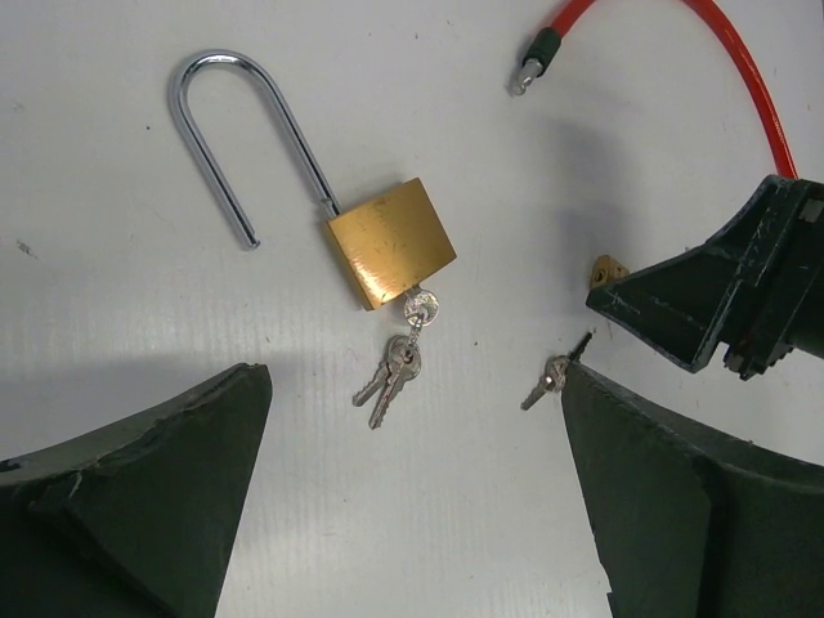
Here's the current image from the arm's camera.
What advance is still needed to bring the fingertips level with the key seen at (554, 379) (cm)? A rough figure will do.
Still 9 centimetres.
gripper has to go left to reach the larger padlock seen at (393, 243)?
yes
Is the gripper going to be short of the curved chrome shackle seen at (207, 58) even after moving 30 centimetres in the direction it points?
no
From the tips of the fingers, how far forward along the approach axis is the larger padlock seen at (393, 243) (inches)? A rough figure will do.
About 4 inches along the axis.
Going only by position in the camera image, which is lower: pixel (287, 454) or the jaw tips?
Pixel (287, 454) is lower in the camera image.
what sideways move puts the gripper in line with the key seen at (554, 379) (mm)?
That's 85 millimetres right.
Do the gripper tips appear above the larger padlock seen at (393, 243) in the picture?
No.
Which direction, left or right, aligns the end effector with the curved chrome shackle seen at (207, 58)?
Should be left.
